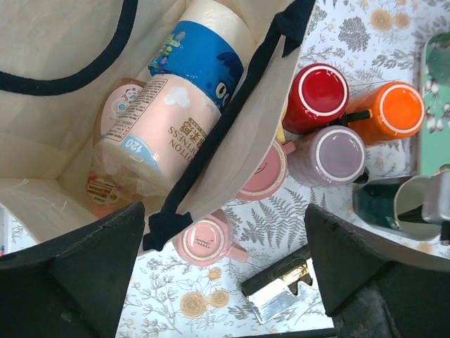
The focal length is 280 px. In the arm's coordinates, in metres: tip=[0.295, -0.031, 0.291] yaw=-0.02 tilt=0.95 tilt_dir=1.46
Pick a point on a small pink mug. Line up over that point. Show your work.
Small pink mug: pixel (207, 242)
Spot straight below the gripper: (215, 203)
Gap right in the image ≈ 0.004 m
Gap up in the image ≈ -0.049 m
Image right, in the arm's axes = (cos(yaw), sin(yaw)) = (cos(-0.02), sin(-0.02)) = (1.000, -0.020)
Image up, in the arm's axes = (-sin(yaw), cos(yaw)) = (0.020, 1.000)
Move = gap right * image right + gap up * image up = 0.004 * (1.000, -0.020) + (-0.049) * (0.020, 1.000) = (0.003, -0.049) m
Goal = tip + move = (0.295, -0.031) + (0.003, -0.049) = (0.298, -0.080) m
Distance to move = sqrt(0.003^2 + (-0.049)^2) = 0.049 m
Lined up already (within 0.02 m)? 0.049 >= 0.02, so no
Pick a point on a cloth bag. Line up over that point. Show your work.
Cloth bag: pixel (52, 39)
Spot straight below the gripper: (215, 203)
Gap right in the image ≈ -0.145 m
Gap up in the image ≈ 0.145 m
Image right, in the arm's axes = (cos(yaw), sin(yaw)) = (cos(-0.02), sin(-0.02)) = (1.000, -0.020)
Image up, in the arm's axes = (-sin(yaw), cos(yaw)) = (0.020, 1.000)
Move = gap right * image right + gap up * image up = -0.145 * (1.000, -0.020) + 0.145 * (0.020, 1.000) = (-0.142, 0.148) m
Goal = tip + move = (0.295, -0.031) + (-0.142, 0.148) = (0.153, 0.117) m
Distance to move = sqrt((-0.142)^2 + 0.148^2) = 0.205 m
Lined up already (within 0.02 m)? 0.205 >= 0.02, so no
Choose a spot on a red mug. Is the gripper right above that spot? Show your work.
Red mug: pixel (319, 96)
Spot straight below the gripper: (215, 203)
Gap right in the image ≈ 0.154 m
Gap up in the image ≈ 0.139 m
Image right, in the arm's axes = (cos(yaw), sin(yaw)) = (cos(-0.02), sin(-0.02)) = (1.000, -0.020)
Image up, in the arm's axes = (-sin(yaw), cos(yaw)) = (0.020, 1.000)
Move = gap right * image right + gap up * image up = 0.154 * (1.000, -0.020) + 0.139 * (0.020, 1.000) = (0.157, 0.136) m
Goal = tip + move = (0.295, -0.031) + (0.157, 0.136) = (0.452, 0.105) m
Distance to move = sqrt(0.157^2 + 0.136^2) = 0.208 m
Lined up (within 0.02 m)? 0.208 >= 0.02, so no
